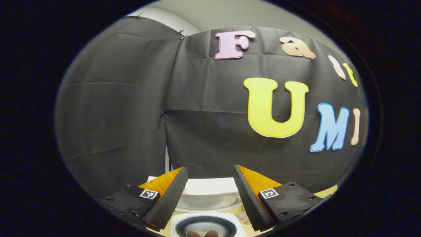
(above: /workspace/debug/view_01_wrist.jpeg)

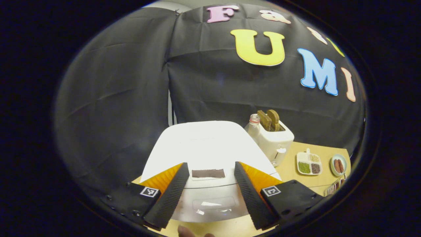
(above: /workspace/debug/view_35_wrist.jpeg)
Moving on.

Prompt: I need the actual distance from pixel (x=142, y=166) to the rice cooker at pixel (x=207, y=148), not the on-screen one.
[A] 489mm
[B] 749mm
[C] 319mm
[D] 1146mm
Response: [B]

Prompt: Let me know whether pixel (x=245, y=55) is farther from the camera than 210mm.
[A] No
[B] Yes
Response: [B]

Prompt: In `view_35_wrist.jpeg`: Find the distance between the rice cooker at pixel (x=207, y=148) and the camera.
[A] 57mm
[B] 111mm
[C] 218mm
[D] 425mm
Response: [C]

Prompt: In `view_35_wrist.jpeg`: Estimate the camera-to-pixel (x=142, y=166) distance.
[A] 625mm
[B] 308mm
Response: [A]

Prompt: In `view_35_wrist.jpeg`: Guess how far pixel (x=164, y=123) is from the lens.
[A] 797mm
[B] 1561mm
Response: [A]

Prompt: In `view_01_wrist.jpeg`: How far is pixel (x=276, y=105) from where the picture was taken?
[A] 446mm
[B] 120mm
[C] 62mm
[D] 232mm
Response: [A]

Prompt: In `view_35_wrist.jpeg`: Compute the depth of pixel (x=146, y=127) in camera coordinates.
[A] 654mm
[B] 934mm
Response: [A]

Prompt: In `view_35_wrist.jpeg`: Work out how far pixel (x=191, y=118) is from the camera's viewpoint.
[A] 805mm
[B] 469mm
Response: [A]

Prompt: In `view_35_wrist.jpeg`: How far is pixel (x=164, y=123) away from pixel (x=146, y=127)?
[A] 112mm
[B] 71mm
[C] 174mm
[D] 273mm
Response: [C]

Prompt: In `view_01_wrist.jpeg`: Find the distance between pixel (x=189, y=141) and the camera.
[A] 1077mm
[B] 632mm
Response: [B]

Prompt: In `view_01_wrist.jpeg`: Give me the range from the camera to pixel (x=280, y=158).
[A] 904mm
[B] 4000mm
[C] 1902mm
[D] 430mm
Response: [D]

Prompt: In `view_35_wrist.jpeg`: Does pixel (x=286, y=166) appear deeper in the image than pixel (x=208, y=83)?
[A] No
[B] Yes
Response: [A]

